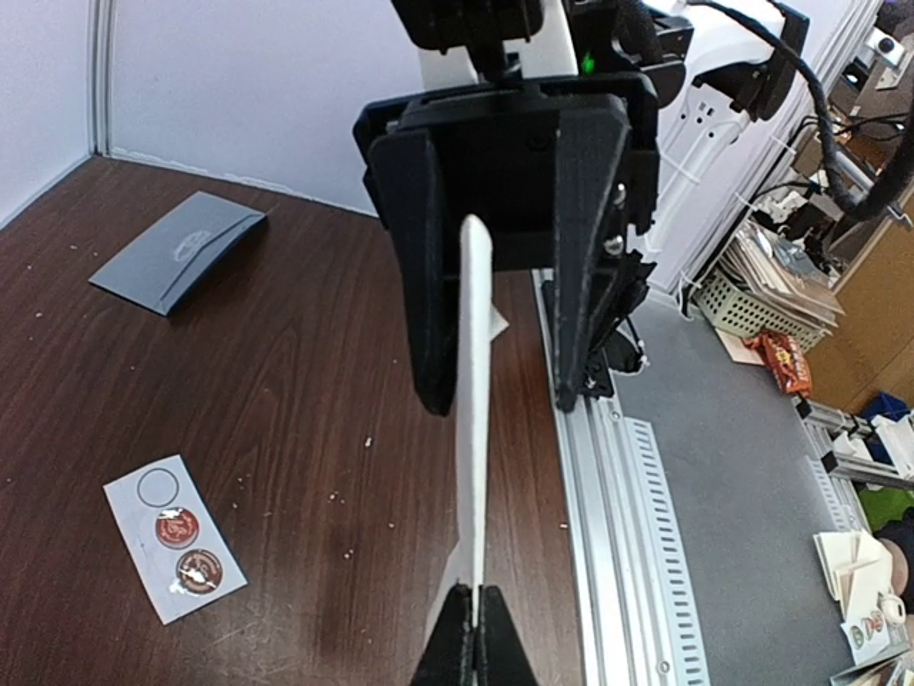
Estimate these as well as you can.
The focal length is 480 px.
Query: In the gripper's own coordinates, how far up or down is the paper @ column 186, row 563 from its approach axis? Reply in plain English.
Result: Move 14.9 cm down.
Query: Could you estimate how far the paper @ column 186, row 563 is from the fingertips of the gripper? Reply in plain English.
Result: Looks like 27.2 cm.
